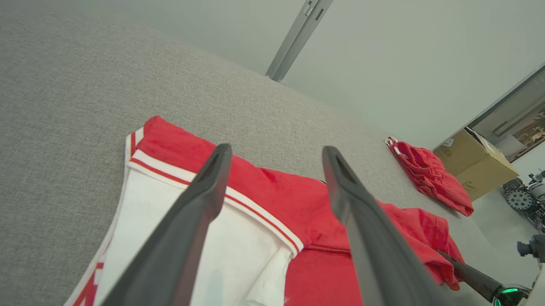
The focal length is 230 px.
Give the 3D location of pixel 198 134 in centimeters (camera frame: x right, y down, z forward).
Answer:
(-7.5, -1.9, 23.1)

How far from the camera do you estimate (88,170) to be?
161mm

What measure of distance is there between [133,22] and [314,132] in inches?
12.12

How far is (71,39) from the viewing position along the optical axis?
0.23 meters

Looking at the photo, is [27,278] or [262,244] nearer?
[27,278]

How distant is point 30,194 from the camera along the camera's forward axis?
0.14 meters

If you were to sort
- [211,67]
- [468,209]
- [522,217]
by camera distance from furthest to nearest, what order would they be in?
[522,217] > [468,209] > [211,67]

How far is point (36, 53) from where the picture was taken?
0.20 metres

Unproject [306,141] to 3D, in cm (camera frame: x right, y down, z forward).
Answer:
(4.7, -1.6, 32.5)

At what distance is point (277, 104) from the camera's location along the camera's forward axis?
0.35 metres

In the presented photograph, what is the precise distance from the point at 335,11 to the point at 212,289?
2.082 ft

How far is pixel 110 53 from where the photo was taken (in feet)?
0.80

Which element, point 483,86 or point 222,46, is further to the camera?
point 483,86

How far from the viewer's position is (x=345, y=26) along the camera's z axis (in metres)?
0.59

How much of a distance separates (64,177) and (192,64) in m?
0.21

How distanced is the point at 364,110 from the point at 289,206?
69.8 cm

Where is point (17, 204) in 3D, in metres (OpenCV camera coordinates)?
(-0.154, 0.032, 0.130)

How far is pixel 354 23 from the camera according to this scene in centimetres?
58.6

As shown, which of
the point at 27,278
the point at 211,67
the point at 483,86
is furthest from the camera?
the point at 483,86

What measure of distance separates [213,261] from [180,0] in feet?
1.78

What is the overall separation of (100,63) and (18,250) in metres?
0.19

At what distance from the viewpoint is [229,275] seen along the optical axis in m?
0.17

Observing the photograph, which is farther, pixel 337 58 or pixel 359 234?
pixel 337 58
